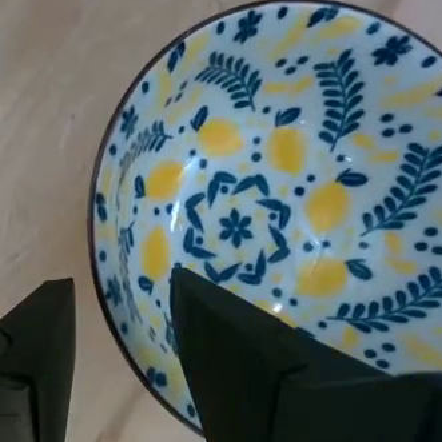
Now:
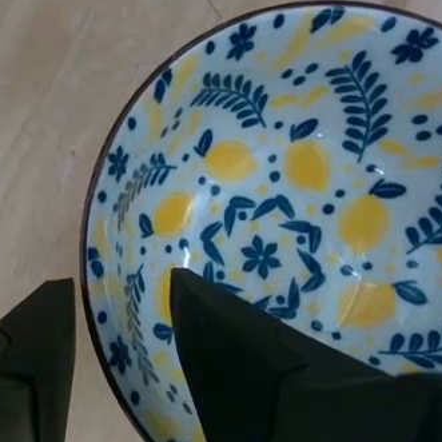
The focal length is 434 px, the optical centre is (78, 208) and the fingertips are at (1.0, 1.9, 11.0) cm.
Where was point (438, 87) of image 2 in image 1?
[406, 90]
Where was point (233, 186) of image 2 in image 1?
[219, 161]
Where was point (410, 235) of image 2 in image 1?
[365, 220]
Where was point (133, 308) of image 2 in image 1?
[123, 257]
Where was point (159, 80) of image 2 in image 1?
[173, 51]
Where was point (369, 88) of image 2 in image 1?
[348, 85]
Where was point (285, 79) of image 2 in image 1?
[278, 67]
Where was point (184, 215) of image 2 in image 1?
[174, 183]
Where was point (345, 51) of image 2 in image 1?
[333, 48]
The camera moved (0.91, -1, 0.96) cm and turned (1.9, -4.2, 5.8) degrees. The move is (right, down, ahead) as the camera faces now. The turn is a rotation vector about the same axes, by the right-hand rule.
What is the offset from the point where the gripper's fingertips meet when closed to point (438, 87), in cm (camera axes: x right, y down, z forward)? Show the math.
In image 1: (406, 90)
Lens distortion: small
Corrected for the turn = (406, 90) rotated by (-1.9, 4.2, -5.8) degrees = (441, 63)
Parallax in y = 63 - 87 = -24 px
Pixels from centre = 63 - 208 = -145 px
Depth = (focal length * move down - pixels from centre * move ahead) / parallax = (434 * (-1) - (-145) * 0.96) / (-24) = (-434 - (-139.2)) / (-24) = -294.8 / (-24) = 12.3 cm
Right of the camera ~ 10.4 cm
Down from the camera ~ -3.5 cm
Offset = (right, down, depth) - fingertips = (10.4, -3.5, 12.3) - (1.0, 1.9, 11.0) = (9.4, -5.4, 1.3) cm
Would closing now pinch that exact spot? no
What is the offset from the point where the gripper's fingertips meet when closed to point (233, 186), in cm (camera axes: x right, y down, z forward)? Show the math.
In image 1: (219, 161)
Lens distortion: small
Corrected for the turn = (219, 161) rotated by (-1.9, 4.2, -5.8) degrees = (250, 158)
Parallax in y = 158 - 186 = -28 px
Pixels from centre = 158 - 208 = -50 px
Depth = (focal length * move down - pixels from centre * move ahead) / parallax = (434 * (-1) - (-50) * 0.96) / (-28) = (-434 - (-48)) / (-28) = -386 / (-28) = 13.8 cm
Right of the camera = (x - centre x) * depth / focal length = (233 - 78) * 13.8 / 434 = 4.9 cm
Down from the camera = (y - centre y) * depth / focal length = (186 - 208) * 13.8 / 434 = -0.7 cm
Offset = (right, down, depth) - fingertips = (4.9, -0.7, 13.8) - (1.0, 1.9, 11.0) = (3.9, -2.6, 2.8) cm
Would closing now pinch that exact spot? no
